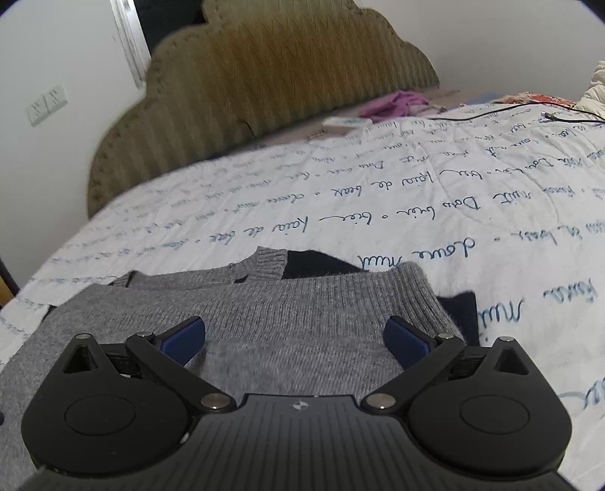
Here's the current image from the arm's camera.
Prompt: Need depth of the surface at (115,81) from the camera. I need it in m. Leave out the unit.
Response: 0.711

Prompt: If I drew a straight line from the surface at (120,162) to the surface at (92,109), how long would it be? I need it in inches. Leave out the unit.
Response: 9.8

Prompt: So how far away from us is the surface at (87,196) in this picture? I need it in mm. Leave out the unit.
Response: 781

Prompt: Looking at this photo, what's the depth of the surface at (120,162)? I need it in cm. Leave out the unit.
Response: 79.6

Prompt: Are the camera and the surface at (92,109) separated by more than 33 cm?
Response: yep

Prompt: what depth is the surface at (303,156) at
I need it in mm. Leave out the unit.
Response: 461

